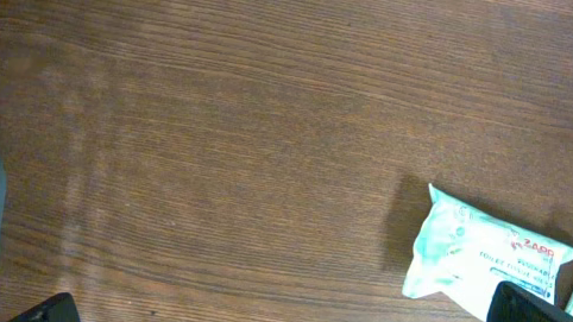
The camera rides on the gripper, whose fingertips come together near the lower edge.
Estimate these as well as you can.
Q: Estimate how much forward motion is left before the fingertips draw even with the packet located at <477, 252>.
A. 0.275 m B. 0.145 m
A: B.
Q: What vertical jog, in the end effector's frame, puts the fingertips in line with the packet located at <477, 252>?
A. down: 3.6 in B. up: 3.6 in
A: A.
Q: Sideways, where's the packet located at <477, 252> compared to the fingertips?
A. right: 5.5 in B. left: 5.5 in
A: A.
